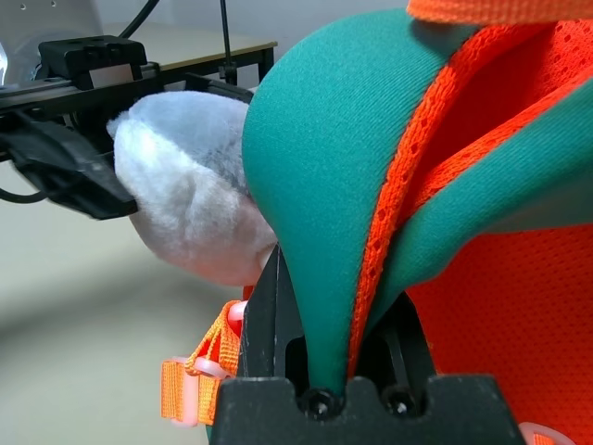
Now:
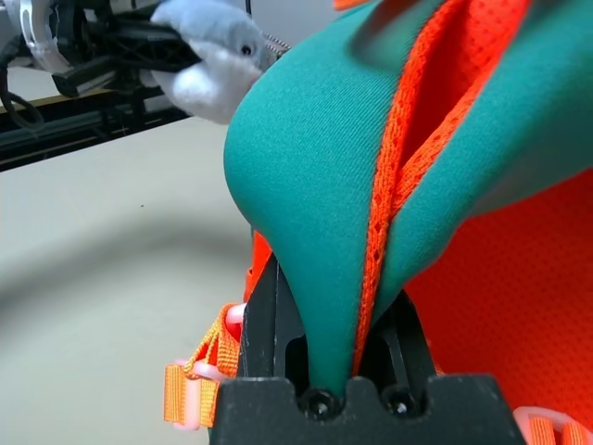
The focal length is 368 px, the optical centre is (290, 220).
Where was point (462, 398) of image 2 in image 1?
on the gripper
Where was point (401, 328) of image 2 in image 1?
on the gripper
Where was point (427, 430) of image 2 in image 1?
on the gripper
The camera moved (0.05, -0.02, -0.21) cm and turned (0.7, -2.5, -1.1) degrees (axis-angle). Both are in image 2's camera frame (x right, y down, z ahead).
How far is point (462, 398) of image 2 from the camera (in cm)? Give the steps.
Match in image 1: it moves with the camera, so can't triangulate
Depth by eye ≈ 6.3 cm
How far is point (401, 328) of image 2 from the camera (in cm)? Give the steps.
Match in image 1: it moves with the camera, so can't triangulate
Depth by eye ≈ 7.9 cm
